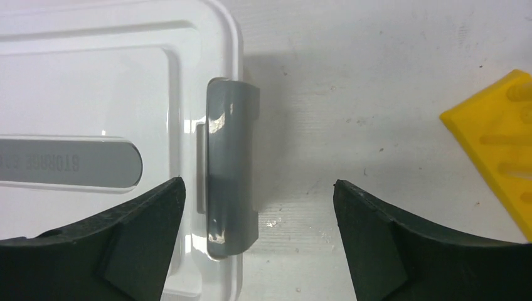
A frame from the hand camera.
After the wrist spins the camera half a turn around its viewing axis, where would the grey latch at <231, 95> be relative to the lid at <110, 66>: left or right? left
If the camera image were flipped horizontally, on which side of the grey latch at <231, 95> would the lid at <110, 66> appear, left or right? right
